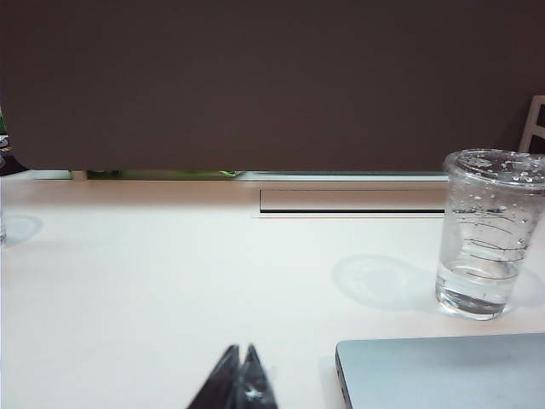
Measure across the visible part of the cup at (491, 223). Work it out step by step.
Actual span ≈ 16.1 cm
Endpoints: (485, 320), (496, 150)
Span in pixels = √((496 - 485)² + (320 - 150)²) = 170 px
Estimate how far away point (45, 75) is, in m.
0.603
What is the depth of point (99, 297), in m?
0.390
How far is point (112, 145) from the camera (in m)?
0.660
